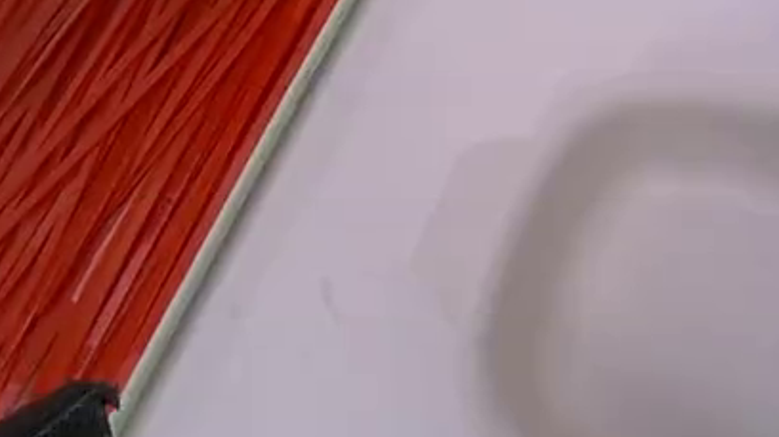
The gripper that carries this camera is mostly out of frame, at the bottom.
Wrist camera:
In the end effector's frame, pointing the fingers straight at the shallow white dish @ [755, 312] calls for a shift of 0.09 m to the right and 0.09 m down.
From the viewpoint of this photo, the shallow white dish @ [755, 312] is 0.25 m away.
